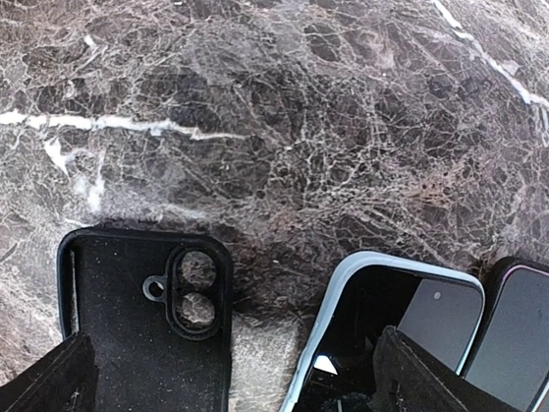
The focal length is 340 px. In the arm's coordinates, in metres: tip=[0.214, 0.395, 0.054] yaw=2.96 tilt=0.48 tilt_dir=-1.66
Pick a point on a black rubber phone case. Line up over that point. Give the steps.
Black rubber phone case: at (164, 369)
Where the gripper would land: (241, 313)
Offset right in the picture ≈ -0.034 m
Offset up in the picture ≈ -0.029 m
Picture right, in the arm's axes = (cos(yaw), sin(yaw)) = (cos(2.96), sin(2.96)) = (-0.984, 0.181)
Picture up, in the arm's axes = (-sin(yaw), cos(yaw)) = (-0.181, -0.984)
Move = offset right × picture right + offset up × picture up = -0.034 × (-0.984, 0.181) + (-0.029) × (-0.181, -0.984) = (0.039, 0.022) m
Target = tip + move = (0.214, 0.395) + (0.039, 0.022) = (0.253, 0.417) m
Length of the move = √(0.039² + 0.022²) = 0.045 m
Lined up before moving (within 0.02 m)? 0.045 ≥ 0.02, so no
